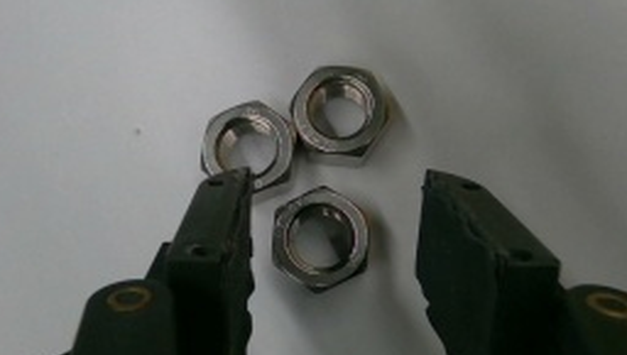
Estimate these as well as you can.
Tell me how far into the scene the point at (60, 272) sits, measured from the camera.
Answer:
The camera is 12.7 cm from the point at (60, 272).
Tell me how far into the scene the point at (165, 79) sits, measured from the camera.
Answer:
The camera is 13.6 cm from the point at (165, 79).
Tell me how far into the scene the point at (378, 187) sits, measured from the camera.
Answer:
The camera is 12.7 cm from the point at (378, 187).
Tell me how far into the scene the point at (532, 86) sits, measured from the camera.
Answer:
The camera is 13.0 cm from the point at (532, 86).
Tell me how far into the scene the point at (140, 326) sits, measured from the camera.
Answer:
The camera is 6.3 cm from the point at (140, 326).
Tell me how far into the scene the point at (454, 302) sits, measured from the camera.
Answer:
The camera is 8.4 cm from the point at (454, 302).
